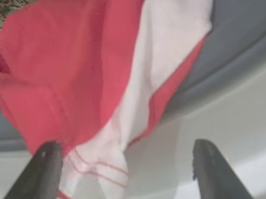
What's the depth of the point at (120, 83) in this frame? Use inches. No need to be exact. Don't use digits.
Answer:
five inches
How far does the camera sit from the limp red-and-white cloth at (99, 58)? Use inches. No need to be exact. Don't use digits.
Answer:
six inches
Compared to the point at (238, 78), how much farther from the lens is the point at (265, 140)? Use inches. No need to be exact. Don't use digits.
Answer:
one inch
